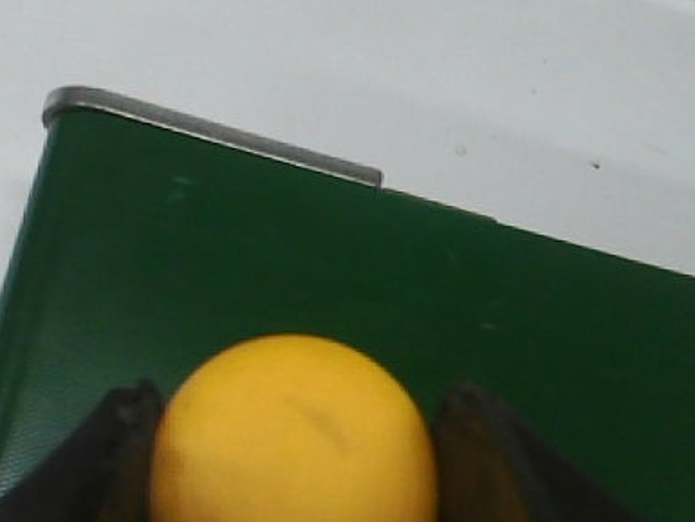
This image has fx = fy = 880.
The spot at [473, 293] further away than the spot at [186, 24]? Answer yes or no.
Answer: no
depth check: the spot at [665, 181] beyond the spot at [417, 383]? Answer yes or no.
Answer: yes
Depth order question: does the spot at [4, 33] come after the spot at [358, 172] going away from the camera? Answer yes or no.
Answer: yes
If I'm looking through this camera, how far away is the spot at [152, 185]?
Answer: 199 mm
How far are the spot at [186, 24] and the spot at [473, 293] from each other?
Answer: 143 mm
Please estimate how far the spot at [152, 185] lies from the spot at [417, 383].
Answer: 76 mm
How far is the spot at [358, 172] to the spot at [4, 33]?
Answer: 132 mm
